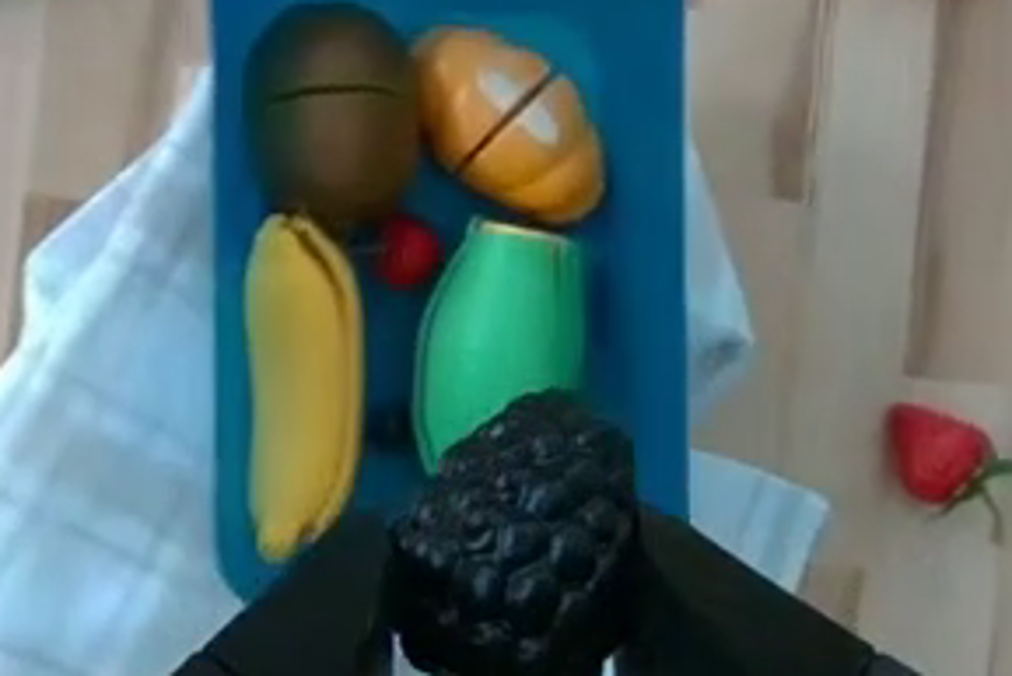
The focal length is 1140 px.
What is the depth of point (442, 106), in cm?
34.0
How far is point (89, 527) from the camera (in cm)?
34.3
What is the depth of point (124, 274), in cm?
34.8
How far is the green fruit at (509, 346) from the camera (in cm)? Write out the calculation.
Real size ≈ 4.9 cm
Edges: (418, 346), (586, 346)
Size in pixels = 586 − 418 = 168 px
Depth = focal length × real size ÷ size in pixels = 1140 × 4.9 ÷ 168 = 33.2 cm
